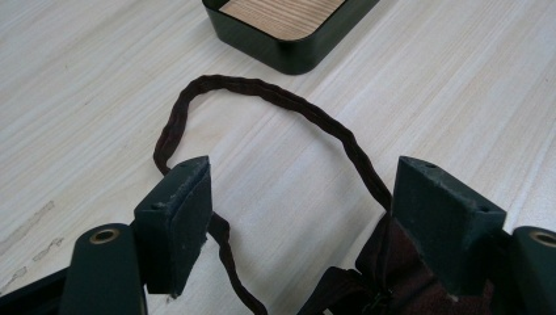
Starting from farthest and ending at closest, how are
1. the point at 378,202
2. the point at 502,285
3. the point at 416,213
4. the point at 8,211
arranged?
1. the point at 8,211
2. the point at 378,202
3. the point at 416,213
4. the point at 502,285

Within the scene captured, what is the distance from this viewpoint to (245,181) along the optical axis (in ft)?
0.551

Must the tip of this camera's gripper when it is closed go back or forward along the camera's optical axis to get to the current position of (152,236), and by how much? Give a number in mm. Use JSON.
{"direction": "back", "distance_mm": 45}

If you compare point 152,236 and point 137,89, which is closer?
point 152,236

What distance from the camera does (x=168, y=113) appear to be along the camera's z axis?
19.9cm

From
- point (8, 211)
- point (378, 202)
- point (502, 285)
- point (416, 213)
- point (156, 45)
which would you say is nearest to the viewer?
point (502, 285)

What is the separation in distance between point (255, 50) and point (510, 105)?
0.546 ft

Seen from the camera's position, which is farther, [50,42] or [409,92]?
[50,42]

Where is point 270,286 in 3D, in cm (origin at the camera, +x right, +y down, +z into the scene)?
(-0.4, 6.4, 14.1)

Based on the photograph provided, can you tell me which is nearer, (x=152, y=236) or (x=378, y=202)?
(x=152, y=236)

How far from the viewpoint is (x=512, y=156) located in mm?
156

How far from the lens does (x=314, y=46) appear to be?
0.183 m

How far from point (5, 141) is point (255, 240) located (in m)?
0.202

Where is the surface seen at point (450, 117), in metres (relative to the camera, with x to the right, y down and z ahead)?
(0.104, -0.024, 0.171)

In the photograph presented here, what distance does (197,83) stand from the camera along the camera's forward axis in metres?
0.198

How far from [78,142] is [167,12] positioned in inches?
5.39

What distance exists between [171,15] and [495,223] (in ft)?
0.896

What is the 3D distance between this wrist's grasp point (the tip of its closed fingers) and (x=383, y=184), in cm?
5.8

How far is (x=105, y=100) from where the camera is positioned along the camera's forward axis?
212mm

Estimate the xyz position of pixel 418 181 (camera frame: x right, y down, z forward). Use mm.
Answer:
(42, 7, 84)

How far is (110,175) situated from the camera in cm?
18.2

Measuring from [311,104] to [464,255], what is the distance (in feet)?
0.396

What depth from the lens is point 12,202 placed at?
181 mm

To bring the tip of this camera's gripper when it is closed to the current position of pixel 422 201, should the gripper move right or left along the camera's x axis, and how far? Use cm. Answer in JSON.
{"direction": "right", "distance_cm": 3.3}

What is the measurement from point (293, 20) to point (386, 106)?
9.8cm

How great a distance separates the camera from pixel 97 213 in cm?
17.0

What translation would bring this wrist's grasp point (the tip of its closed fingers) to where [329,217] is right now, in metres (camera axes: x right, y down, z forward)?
(0.018, 0.024, 0.039)
